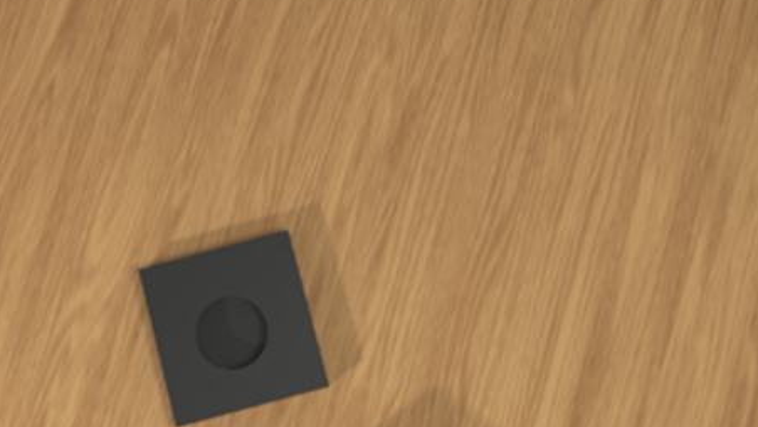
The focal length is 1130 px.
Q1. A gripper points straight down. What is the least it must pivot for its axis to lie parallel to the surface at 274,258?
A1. ~90 deg.

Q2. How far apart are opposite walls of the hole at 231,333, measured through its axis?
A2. ~5 cm.

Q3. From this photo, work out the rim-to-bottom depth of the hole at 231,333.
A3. ~2 cm.

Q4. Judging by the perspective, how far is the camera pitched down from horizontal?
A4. ~82 deg.

